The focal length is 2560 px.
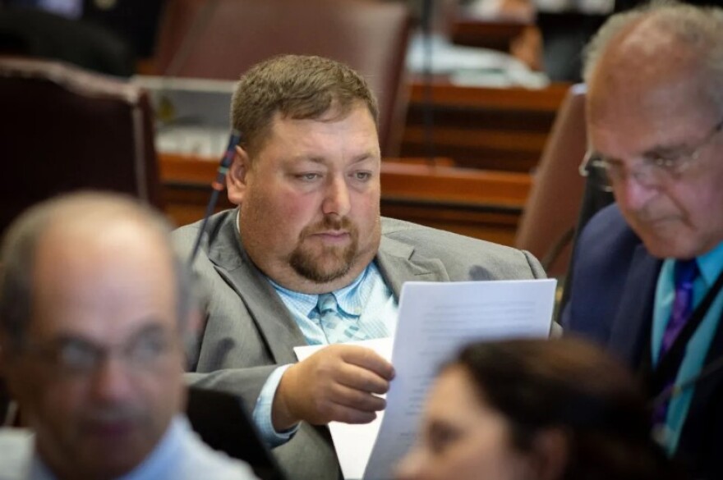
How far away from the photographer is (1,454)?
2.62 meters

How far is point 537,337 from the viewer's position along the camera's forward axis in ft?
7.55

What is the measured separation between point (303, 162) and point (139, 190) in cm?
143

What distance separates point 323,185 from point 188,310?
1860 millimetres

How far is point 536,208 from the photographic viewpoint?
6.20m

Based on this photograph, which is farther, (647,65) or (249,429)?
(647,65)

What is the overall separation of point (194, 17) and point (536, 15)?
697cm

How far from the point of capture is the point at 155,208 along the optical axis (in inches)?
225

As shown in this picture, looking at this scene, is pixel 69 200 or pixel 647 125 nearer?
pixel 69 200

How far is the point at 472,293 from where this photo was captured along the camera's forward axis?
337 cm

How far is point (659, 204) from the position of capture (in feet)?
12.7

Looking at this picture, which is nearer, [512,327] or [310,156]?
[512,327]

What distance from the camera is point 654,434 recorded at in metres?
2.43

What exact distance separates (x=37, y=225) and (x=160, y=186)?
343 centimetres

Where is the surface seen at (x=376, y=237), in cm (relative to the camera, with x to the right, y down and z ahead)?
(3, 0, 444)

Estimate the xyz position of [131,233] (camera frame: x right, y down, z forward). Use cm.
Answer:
(-22, -1, 239)

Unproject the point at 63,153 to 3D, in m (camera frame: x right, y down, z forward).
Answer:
(-0.66, -0.19, 5.70)

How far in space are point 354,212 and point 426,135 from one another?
15.1ft

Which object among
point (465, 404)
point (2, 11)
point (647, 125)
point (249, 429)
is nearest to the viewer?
point (465, 404)

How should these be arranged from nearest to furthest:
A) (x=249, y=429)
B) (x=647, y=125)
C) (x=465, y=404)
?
(x=465, y=404), (x=249, y=429), (x=647, y=125)

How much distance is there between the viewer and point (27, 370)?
7.87 ft

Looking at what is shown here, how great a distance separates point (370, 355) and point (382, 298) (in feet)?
3.44

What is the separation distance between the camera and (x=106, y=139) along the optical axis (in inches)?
220
